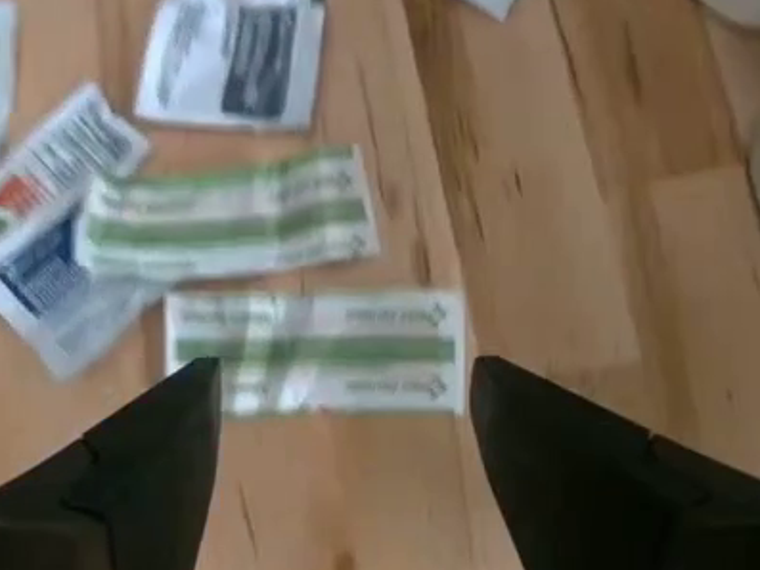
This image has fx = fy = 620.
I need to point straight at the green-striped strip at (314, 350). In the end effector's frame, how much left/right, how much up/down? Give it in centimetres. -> 0.6 cm to the left, 2.6 cm down
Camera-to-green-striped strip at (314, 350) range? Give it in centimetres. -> ~17.4 cm
